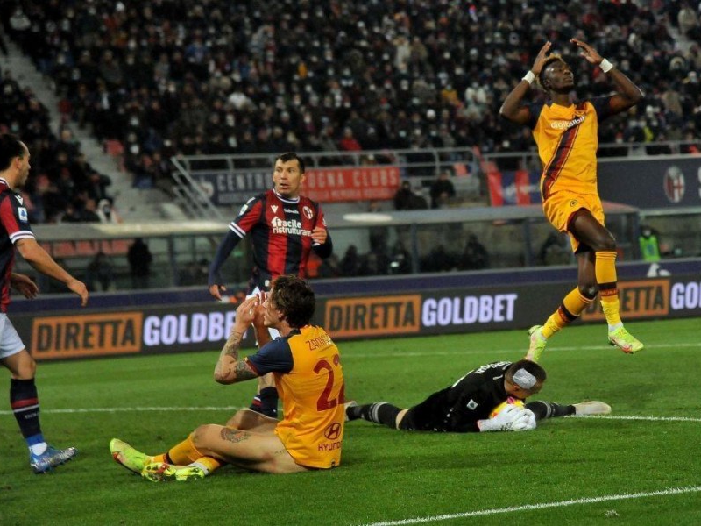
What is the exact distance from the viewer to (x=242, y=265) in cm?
2399

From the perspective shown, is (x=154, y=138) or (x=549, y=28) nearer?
(x=154, y=138)

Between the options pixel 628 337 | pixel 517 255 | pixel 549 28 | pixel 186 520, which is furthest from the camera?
pixel 549 28

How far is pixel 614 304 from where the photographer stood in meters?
11.1

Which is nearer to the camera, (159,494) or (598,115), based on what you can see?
(159,494)

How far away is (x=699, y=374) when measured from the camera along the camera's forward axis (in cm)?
1235

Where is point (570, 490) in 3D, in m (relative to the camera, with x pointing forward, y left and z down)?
(6.95, -1.27, 1.31)

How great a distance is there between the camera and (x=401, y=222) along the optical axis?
25.7 meters

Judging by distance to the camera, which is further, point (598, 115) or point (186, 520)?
point (598, 115)

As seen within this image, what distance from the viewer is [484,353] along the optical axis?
55.6 feet

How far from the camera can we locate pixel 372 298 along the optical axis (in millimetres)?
21202

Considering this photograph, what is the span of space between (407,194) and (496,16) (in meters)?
11.3

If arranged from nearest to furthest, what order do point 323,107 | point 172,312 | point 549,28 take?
point 172,312 < point 323,107 < point 549,28

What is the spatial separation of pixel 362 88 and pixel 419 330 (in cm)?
1288

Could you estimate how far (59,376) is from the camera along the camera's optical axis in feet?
56.6

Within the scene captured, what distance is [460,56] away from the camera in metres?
35.7

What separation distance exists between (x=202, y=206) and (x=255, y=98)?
4.06 m

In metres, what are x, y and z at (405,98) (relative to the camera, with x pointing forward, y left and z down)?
(33.28, -1.51, -4.52)

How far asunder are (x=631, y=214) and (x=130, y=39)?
42.5 ft

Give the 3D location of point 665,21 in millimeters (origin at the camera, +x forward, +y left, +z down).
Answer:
(40626, -10581, -8109)

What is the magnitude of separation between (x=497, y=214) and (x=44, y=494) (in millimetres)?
19707

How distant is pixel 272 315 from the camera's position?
7701 millimetres

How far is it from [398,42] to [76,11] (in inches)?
373
